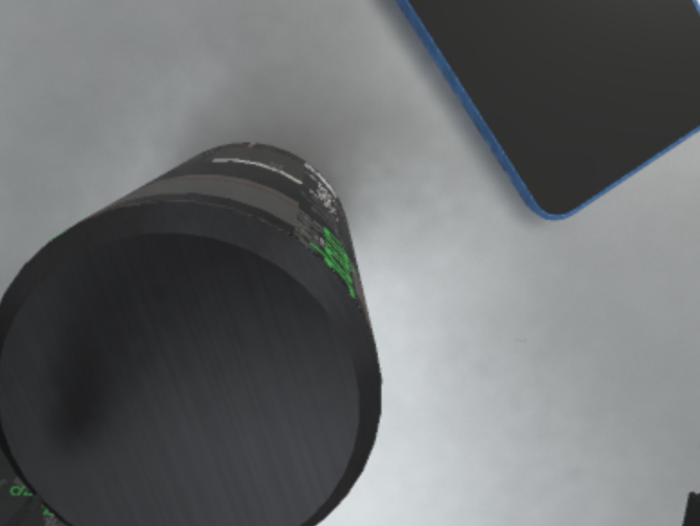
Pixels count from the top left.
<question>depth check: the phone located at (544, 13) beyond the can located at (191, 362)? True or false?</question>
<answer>true</answer>
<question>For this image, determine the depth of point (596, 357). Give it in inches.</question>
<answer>9.5 inches</answer>
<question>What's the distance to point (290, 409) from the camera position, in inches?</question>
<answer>4.2 inches</answer>
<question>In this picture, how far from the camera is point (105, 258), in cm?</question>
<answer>9.9 centimetres</answer>
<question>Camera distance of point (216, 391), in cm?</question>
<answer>10.5 centimetres</answer>
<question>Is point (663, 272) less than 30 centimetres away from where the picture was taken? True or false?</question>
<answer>true</answer>
